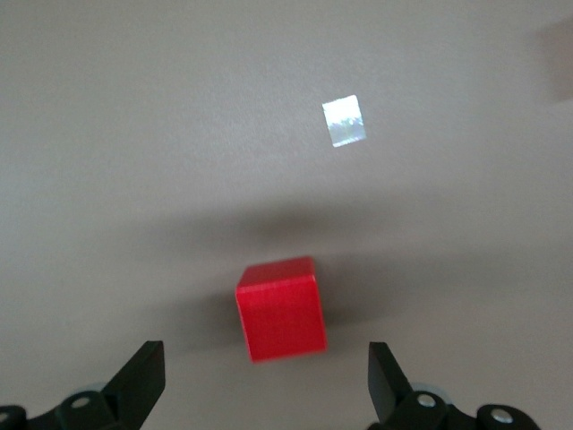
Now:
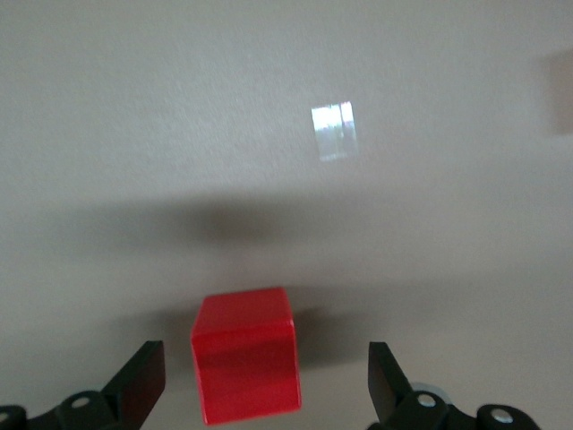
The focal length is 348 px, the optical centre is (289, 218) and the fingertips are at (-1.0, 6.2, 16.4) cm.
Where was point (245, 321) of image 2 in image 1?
[277, 279]
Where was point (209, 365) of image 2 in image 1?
[251, 313]
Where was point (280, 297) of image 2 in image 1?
[307, 261]
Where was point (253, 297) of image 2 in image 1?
[285, 264]
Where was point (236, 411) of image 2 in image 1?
[274, 350]
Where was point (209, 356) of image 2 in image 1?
[249, 306]
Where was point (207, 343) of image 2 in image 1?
[248, 297]
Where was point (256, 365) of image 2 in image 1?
[287, 313]
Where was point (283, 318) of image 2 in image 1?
[307, 275]
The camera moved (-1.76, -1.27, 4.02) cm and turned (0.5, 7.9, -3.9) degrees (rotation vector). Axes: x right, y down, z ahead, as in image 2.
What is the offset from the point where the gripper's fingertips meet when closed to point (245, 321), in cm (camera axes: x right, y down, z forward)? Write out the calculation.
Same point in image 1: (277, 279)
Lens distortion: small
With the camera's turn undone = (277, 279) rotated by (-0.5, -7.9, 3.9) degrees = (224, 280)
Parallax in y = 280 - 321 = -41 px
Pixels from centre = 280 - 218 = 62 px
Depth = (focal length * move down - pixels from centre * move ahead) / parallax = (348 * (-1.27) - 62 * 4.02) / (-41) = (-441.96 - 249.24) / (-41) = -691.2 / (-41) = 16.9 cm
Right of the camera = (x - centre x) * depth / focal length = (245 - 289) * 16.9 / 348 = -2.1 cm
Down from the camera = (y - centre y) * depth / focal length = (321 - 218) * 16.9 / 348 = 5.0 cm
From the fingertips = (right, down, depth) - fingertips = (-2.1, 5.0, 16.9) - (-1.0, 6.2, 16.4) = (-1.1, -1.2, 0.5) cm
If I closed now, would that point be between the fingertips? maybe
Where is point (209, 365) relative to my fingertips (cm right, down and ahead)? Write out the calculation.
Same point in image 1: (251, 313)
Lens distortion: small
With the camera's turn undone = (251, 313) rotated by (-0.5, -7.9, 3.9) degrees = (195, 314)
Parallax in y = 314 - 365 = -51 px
Pixels from centre = 314 - 218 = 96 px
Depth = (focal length * move down - pixels from centre * move ahead) / parallax = (348 * (-1.27) - 96 * 4.02) / (-51) = (-441.96 - 385.92) / (-51) = -827.88 / (-51) = 16.2 cm
Right of the camera = (x - centre x) * depth / focal length = (209 - 289) * 16.2 / 348 = -3.7 cm
Down from the camera = (y - centre y) * depth / focal length = (365 - 218) * 16.2 / 348 = 6.8 cm
From the fingertips = (right, down, depth) - fingertips = (-3.7, 6.8, 16.2) - (-1.0, 6.2, 16.4) = (-2.7, 0.6, -0.2) cm
If I closed now, would that point be between the fingertips? maybe
